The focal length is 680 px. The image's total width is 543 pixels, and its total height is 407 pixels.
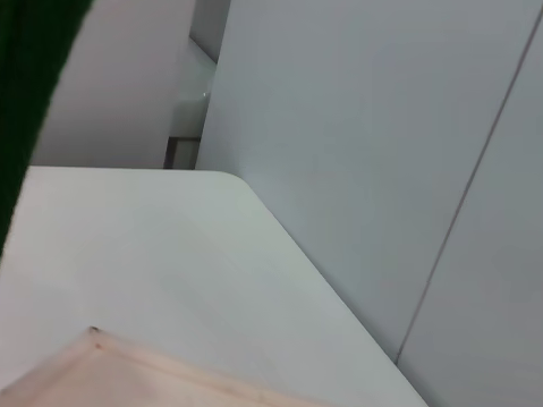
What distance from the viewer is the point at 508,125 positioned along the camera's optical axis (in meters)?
0.410

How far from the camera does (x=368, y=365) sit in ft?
1.606

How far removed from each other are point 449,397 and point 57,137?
47.0cm

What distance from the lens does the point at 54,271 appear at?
0.509 meters

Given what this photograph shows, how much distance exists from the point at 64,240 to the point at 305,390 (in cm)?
22.9

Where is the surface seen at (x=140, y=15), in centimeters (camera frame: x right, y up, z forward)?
(-13.3, 19.0, 69.0)

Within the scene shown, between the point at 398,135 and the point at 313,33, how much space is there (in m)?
0.146

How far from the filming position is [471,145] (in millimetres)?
436

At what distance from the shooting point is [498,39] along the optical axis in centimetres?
41.5

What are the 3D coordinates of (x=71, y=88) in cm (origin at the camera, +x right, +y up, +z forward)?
(-20.3, 11.7, 69.6)

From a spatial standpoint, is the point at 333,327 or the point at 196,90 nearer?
the point at 333,327

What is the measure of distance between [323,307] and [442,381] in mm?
113

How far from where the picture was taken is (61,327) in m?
0.457

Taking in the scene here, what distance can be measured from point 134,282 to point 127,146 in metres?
0.279

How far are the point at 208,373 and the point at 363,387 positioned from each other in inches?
4.23

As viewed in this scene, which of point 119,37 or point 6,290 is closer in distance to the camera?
point 6,290

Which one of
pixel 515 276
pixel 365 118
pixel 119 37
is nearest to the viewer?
pixel 515 276

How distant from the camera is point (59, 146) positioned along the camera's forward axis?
721 mm

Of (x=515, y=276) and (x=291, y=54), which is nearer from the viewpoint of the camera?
(x=515, y=276)

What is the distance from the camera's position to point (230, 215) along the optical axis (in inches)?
25.26

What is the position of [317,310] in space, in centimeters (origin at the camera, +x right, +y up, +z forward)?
(3.6, -8.3, 53.7)

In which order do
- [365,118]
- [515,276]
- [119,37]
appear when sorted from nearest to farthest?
[515,276]
[365,118]
[119,37]

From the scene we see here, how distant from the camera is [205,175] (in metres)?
0.708
